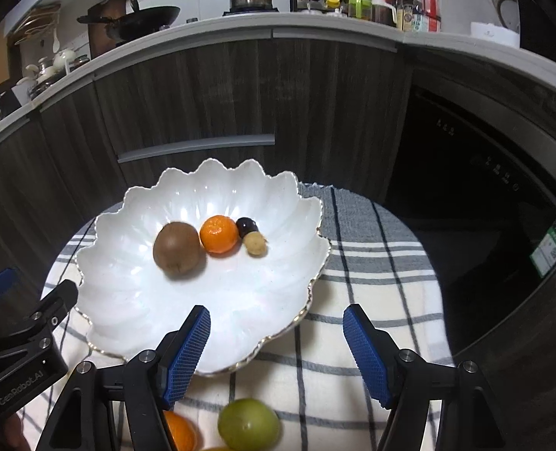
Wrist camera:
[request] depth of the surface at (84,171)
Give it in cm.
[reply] 71.8
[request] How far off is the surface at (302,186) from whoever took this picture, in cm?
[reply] 39.3
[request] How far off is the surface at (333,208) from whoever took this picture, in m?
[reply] 0.347
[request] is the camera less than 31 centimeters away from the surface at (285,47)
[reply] No
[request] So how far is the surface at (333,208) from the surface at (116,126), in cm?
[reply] 76.8
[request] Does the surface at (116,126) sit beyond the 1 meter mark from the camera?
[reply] No
